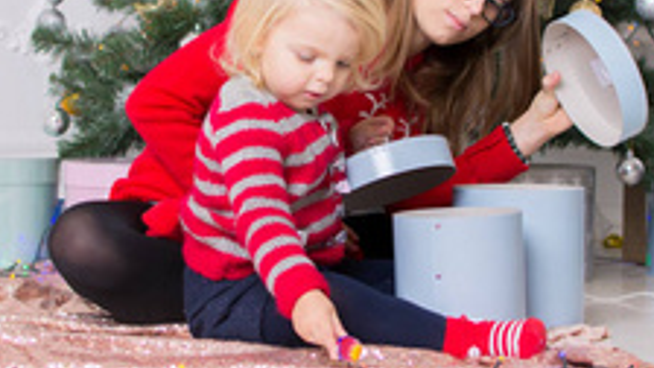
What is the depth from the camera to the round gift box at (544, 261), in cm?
158.5
